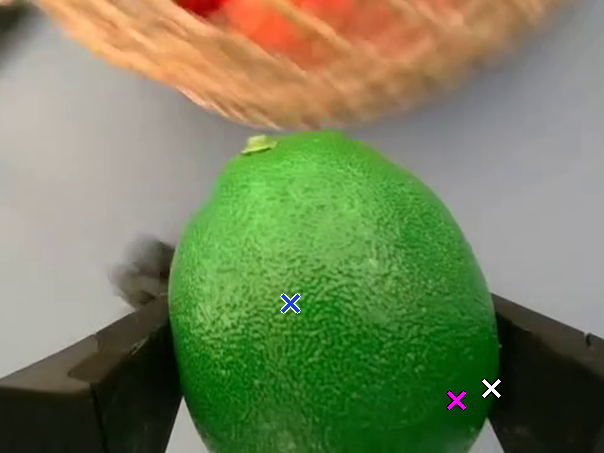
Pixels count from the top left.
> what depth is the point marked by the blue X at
66 mm
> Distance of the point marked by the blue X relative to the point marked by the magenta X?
33 mm
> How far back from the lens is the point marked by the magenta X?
69 mm
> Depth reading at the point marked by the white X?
78 mm
